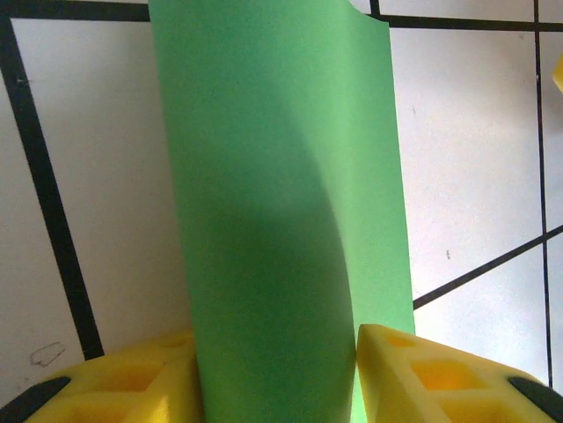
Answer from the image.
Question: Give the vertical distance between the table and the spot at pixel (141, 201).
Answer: 0.0 centimetres

